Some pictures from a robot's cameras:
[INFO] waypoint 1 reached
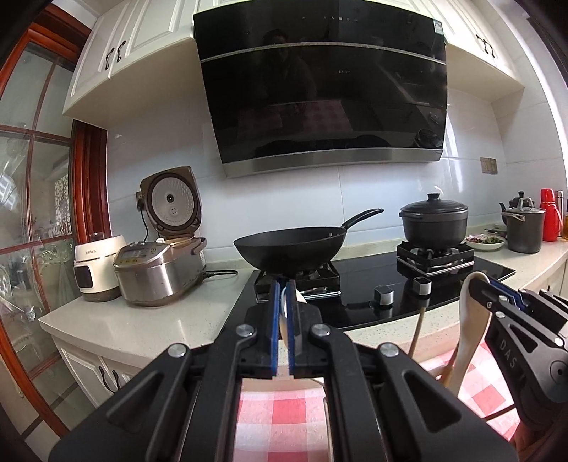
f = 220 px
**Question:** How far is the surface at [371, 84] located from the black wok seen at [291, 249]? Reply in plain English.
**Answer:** About 24.1 inches, straight-line.

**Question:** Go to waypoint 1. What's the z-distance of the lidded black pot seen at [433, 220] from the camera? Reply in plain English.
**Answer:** That's 19.5 inches.

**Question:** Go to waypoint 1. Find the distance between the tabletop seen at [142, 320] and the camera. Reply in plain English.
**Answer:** 18.3 inches.

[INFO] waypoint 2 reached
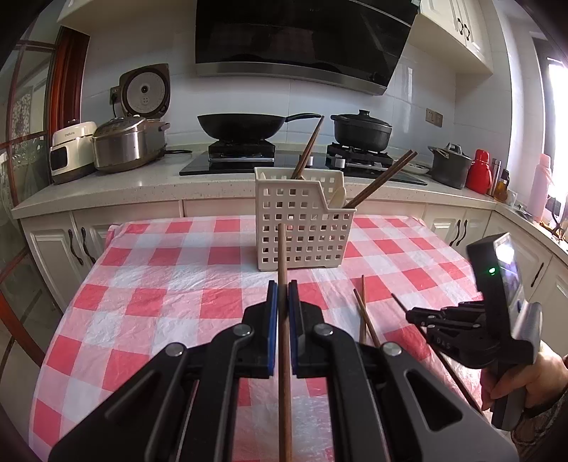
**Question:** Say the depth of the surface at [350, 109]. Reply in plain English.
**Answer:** I'd say 38.3 inches.

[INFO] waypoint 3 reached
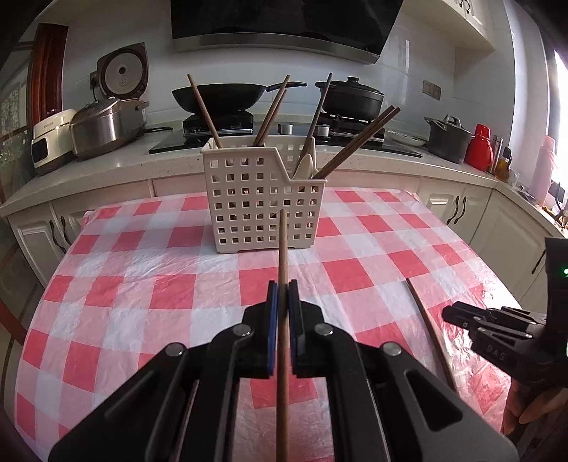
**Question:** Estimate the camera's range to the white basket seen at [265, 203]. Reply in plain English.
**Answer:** 10.4 inches.

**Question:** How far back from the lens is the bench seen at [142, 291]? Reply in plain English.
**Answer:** Looks like 9.0 inches.

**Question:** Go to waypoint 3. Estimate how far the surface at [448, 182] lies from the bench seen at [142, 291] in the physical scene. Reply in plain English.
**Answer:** 34.9 inches or so.

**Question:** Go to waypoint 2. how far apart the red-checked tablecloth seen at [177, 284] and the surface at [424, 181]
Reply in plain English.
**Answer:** It comes to 35.7 inches.

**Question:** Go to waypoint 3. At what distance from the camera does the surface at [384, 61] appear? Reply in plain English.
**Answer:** Roughly 31.5 inches.

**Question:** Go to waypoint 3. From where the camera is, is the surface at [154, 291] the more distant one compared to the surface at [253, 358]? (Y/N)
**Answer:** Y.

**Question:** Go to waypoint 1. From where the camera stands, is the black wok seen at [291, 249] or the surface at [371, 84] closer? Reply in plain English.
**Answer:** The black wok seen at [291, 249], it seems.

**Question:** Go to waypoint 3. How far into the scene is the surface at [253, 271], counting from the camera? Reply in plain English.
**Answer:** 11.0 inches from the camera.

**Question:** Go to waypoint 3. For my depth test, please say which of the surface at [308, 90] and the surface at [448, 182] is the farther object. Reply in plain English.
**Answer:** The more distant is the surface at [308, 90].

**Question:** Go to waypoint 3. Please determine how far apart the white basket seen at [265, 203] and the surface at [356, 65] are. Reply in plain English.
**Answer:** Straight line: 41.0 inches.

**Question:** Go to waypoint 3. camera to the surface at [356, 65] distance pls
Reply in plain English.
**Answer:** It's roughly 31.9 inches from the lens.

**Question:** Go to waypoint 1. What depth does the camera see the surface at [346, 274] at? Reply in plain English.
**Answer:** It's roughly 25.6 inches from the lens.

